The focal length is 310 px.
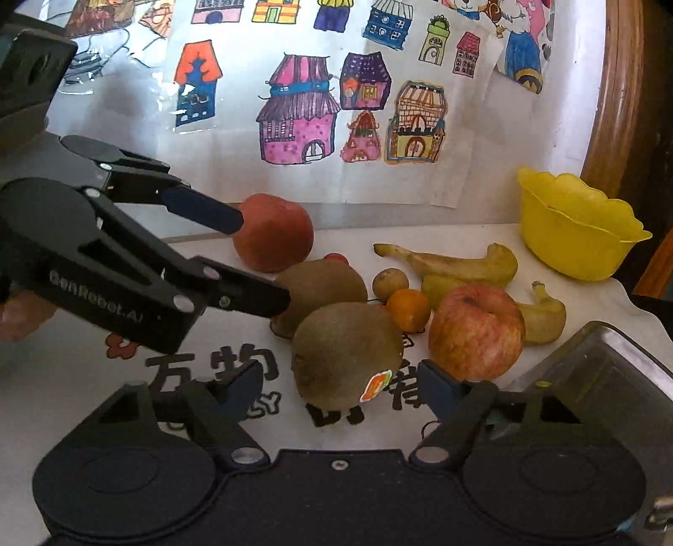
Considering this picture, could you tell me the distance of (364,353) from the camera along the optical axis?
0.452 ft

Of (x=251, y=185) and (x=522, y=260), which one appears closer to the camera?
(x=251, y=185)

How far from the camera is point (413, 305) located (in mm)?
217

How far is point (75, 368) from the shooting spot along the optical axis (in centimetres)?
15.0

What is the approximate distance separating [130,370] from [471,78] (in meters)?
0.45

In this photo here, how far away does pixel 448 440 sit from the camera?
0.199 feet

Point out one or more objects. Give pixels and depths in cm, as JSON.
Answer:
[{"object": "striped apple", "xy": [477, 331], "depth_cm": 16.0}, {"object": "yellow bowl", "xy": [576, 248], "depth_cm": 29.8}, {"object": "metal tray", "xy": [597, 370], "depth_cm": 20.2}, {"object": "small orange", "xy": [408, 310], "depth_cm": 21.8}]

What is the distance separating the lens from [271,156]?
0.28 meters

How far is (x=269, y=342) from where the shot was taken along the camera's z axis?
20.2 centimetres

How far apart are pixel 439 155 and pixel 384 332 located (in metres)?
0.30

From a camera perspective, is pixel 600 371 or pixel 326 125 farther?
pixel 326 125

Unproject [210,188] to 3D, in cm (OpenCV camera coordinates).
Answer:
(-12.0, -9.5, 26.8)

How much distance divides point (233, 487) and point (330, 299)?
13.9 centimetres

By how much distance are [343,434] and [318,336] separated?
0.192 ft

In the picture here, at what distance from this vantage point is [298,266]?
0.648 ft

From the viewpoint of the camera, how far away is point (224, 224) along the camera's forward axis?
0.637 ft

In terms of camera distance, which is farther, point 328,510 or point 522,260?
point 522,260

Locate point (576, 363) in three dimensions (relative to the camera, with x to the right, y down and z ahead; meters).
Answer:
(0.204, 0.063, 0.209)
